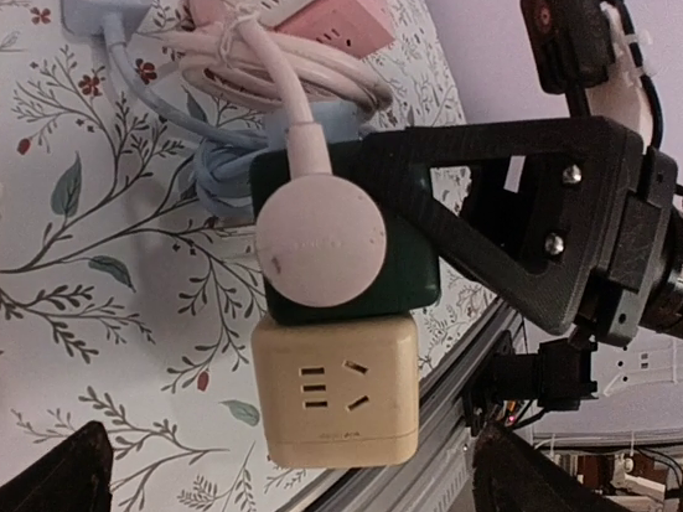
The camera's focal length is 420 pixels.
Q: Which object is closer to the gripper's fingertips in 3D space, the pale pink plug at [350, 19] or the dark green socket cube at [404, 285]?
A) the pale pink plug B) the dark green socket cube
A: B) the dark green socket cube
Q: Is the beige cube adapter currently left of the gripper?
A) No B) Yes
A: A) No
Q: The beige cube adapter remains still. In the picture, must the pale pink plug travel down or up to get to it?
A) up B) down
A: B) down
